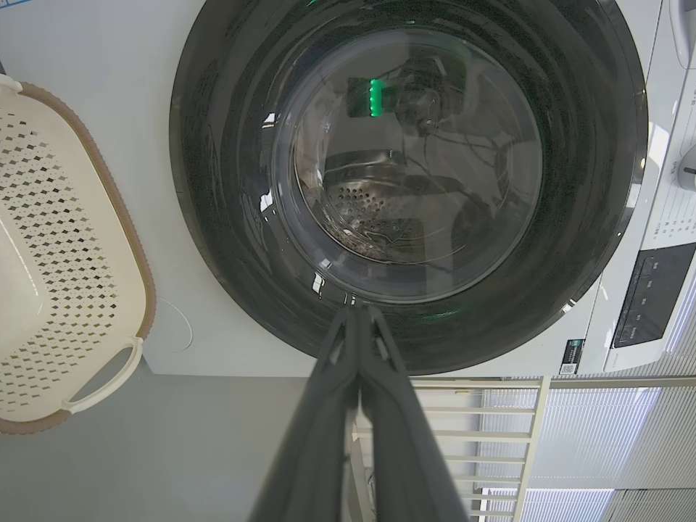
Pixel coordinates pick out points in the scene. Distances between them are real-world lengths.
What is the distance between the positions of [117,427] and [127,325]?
0.22 meters

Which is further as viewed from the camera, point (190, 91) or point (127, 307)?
point (127, 307)

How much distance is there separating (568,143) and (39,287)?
1.993 ft

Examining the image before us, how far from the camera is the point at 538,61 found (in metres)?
0.29

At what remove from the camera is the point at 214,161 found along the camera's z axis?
1.172 ft

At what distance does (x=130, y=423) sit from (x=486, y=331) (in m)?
0.55

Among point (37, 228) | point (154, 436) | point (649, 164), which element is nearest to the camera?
point (649, 164)

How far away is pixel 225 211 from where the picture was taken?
378 millimetres

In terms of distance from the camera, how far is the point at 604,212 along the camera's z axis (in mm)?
311

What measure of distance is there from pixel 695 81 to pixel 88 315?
0.68 m

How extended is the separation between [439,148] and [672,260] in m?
0.28

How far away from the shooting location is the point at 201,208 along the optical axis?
1.235ft

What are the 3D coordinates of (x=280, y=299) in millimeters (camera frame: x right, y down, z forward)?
(-79, 45, 415)

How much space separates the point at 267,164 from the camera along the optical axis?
394 millimetres

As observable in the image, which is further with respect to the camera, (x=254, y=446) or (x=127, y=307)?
(x=254, y=446)

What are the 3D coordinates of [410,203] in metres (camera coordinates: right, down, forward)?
(0.073, -0.067, 0.408)

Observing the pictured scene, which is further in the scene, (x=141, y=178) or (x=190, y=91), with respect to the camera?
(x=141, y=178)

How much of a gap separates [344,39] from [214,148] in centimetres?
16.3

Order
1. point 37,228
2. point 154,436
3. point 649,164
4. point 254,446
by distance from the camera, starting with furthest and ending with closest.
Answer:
point 254,446 > point 154,436 > point 37,228 > point 649,164

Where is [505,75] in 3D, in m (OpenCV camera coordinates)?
(0.147, -0.174, 0.312)

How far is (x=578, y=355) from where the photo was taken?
419 mm

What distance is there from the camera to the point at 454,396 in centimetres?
160.9

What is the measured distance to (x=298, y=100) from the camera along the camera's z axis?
36.8cm
